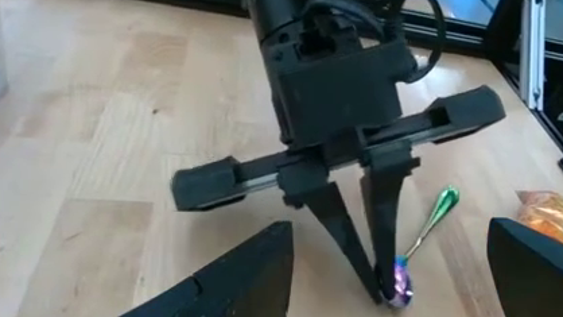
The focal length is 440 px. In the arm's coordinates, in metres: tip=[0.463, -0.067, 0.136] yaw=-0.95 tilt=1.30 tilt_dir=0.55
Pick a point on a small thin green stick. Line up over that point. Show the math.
Small thin green stick: pixel (445, 203)
Where the gripper would land: below the image
Gap right in the image ≈ 0.097 m
Gap up in the image ≈ 0.169 m
Image right, in the arm's axes = (cos(yaw), sin(yaw)) = (cos(-0.95), sin(-0.95)) = (0.582, -0.813)
Image up, in the arm's axes = (-sin(yaw), cos(yaw)) = (0.813, 0.582)
Move = gap right × image right + gap up × image up = 0.097 × (0.582, -0.813) + 0.169 × (0.813, 0.582) = (0.194, 0.019) m
New position = tip + move = (0.463, -0.067) + (0.194, 0.019) = (0.657, -0.048) m
Length of the move = √(0.194² + 0.019²) = 0.195 m
Lined up already (within 0.02 m)? 0.195 ≥ 0.02, so no
